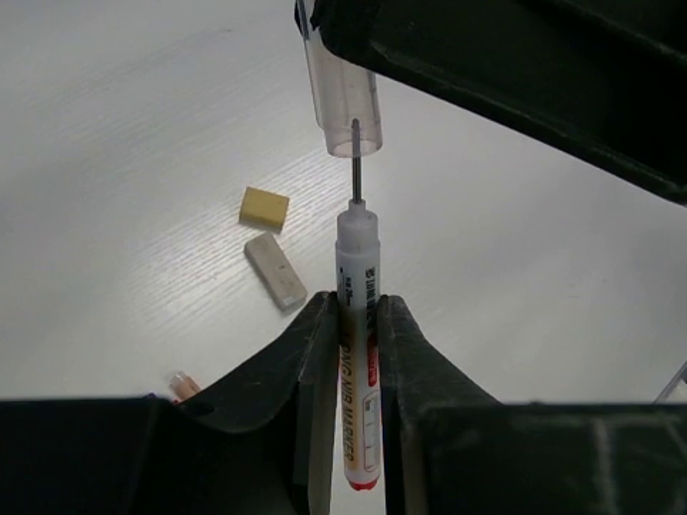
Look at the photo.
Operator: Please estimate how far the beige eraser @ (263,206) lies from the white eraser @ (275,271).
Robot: 0.05 metres.
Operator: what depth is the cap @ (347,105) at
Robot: 0.11 metres.
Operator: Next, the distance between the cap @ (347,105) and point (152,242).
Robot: 0.31 metres.
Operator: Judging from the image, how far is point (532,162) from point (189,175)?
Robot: 0.29 metres.
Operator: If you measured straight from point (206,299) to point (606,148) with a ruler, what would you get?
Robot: 0.32 metres.
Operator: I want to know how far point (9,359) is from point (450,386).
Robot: 0.34 metres.
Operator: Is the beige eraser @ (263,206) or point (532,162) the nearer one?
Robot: The beige eraser @ (263,206).
